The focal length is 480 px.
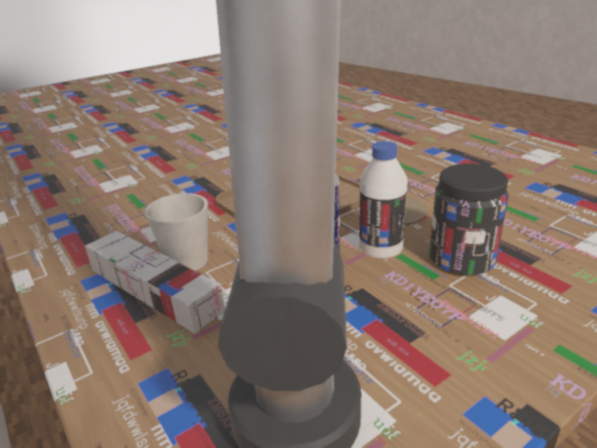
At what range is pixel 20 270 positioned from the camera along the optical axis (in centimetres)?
63.9

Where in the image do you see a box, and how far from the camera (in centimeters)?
[158, 280], 53.6 centimeters

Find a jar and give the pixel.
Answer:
[468, 218]

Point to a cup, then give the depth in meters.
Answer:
(181,233), 0.575 meters

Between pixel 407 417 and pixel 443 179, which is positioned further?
pixel 443 179

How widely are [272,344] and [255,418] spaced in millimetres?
98

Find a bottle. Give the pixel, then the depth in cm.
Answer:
(382, 203), 58.0 cm

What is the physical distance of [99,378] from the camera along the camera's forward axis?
469 mm

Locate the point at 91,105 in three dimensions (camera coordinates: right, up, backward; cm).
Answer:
(-56.1, 32.0, -131.5)

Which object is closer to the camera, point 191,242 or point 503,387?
point 503,387

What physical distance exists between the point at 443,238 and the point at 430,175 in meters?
0.28

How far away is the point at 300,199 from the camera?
0.28 meters

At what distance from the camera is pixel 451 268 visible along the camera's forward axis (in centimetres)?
57.3

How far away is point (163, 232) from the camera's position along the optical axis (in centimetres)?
57.4

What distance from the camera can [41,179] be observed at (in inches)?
35.28

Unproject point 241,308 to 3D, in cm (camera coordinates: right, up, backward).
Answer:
(-3.6, -5.2, -30.1)

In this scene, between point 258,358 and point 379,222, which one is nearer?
point 258,358

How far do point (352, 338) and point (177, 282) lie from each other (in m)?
0.20

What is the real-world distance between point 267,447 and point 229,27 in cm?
28.9

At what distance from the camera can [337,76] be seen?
0.27 m

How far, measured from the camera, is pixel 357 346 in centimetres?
48.7
